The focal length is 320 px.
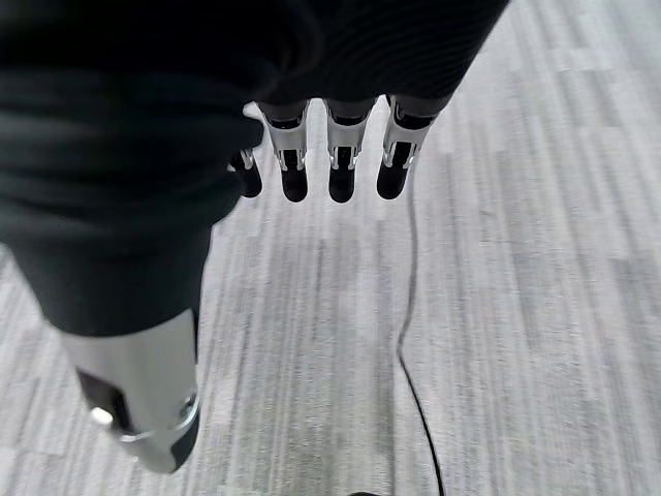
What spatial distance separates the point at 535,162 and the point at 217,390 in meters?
0.775

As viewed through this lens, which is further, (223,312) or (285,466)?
(223,312)

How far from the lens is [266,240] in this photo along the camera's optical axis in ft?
2.334

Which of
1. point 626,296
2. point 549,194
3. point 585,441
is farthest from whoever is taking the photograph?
point 549,194

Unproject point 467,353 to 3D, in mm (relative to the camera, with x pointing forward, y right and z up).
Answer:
(556, 262, -156)

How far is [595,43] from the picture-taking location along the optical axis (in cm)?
75.1

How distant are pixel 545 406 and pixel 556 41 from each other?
820 mm

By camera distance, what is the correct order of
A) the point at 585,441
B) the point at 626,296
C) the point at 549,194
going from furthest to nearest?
the point at 549,194
the point at 626,296
the point at 585,441

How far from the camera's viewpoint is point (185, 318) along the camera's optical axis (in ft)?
0.210

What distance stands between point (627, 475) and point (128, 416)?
2.262ft

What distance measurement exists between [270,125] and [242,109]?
0.085 metres

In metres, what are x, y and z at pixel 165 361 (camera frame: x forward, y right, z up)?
(0.062, -0.028, -0.019)

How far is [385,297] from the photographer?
24.39 inches

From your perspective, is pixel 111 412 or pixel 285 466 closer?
pixel 111 412

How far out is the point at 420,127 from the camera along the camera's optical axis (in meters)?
0.140

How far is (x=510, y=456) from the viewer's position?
493mm

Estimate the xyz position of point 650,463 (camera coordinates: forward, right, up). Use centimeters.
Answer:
(45.8, 49.0, -29.3)

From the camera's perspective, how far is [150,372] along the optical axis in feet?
0.198

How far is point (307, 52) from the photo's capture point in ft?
0.220

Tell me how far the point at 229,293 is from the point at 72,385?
1.193 feet

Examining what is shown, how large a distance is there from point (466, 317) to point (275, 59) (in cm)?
60.1

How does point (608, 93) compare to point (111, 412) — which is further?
point (608, 93)

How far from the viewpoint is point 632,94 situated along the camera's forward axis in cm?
68.8
